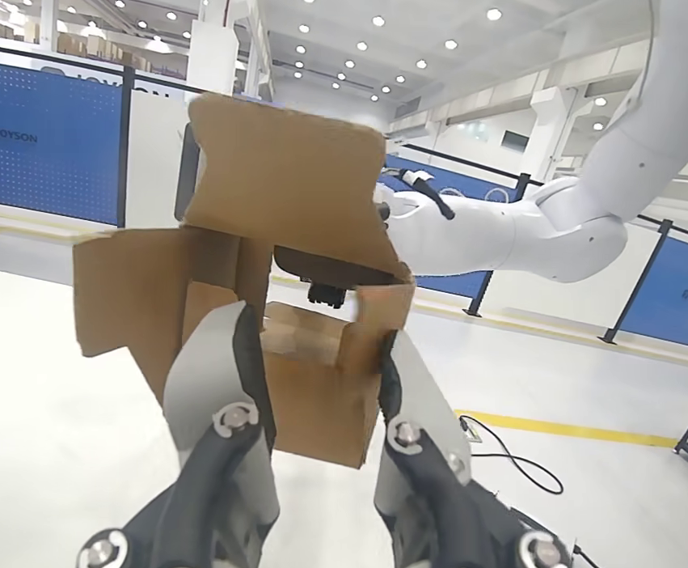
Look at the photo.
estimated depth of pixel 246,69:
5.77m
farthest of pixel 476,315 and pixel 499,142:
pixel 499,142
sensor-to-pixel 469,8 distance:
5.08m
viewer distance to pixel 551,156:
5.18m
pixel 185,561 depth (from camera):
0.06m
